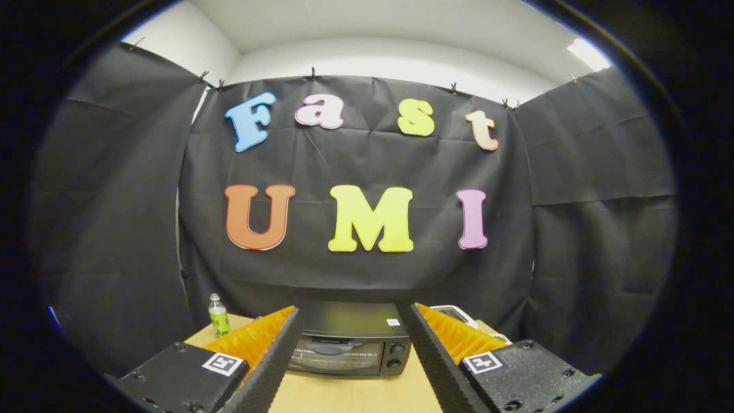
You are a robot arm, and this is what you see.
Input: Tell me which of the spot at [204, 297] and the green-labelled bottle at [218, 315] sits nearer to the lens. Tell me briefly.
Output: Going with the green-labelled bottle at [218, 315].
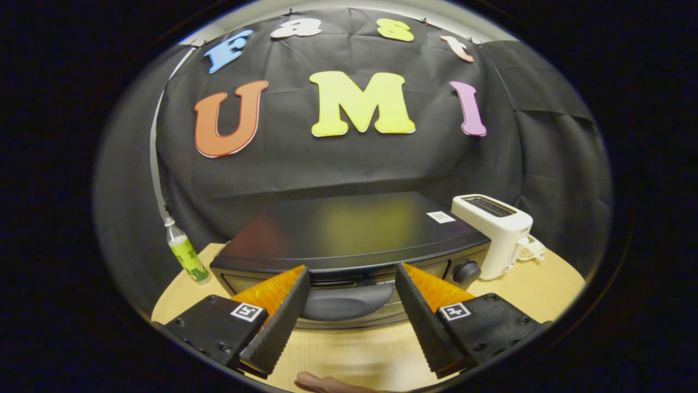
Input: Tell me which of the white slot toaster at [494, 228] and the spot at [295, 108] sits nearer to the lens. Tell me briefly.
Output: Going with the white slot toaster at [494, 228].
